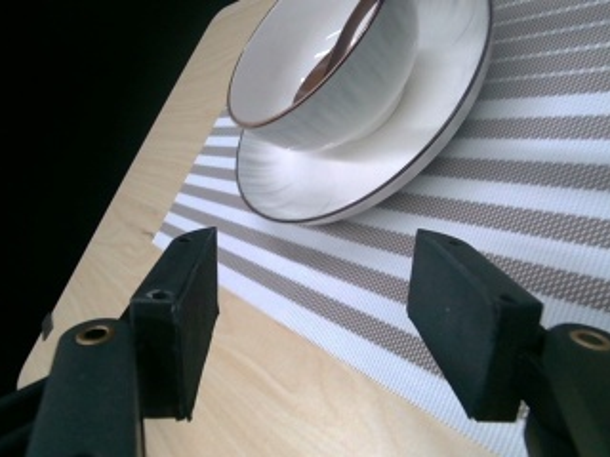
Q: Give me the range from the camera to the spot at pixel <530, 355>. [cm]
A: About 7.2 cm.
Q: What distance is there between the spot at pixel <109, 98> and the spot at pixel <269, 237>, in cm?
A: About 97.2 cm.
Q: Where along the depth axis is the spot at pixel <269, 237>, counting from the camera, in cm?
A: About 29.0 cm.
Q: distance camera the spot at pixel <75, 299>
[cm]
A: About 50.6 cm.
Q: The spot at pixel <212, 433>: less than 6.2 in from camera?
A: No.
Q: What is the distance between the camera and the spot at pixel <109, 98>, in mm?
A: About 1053 mm.
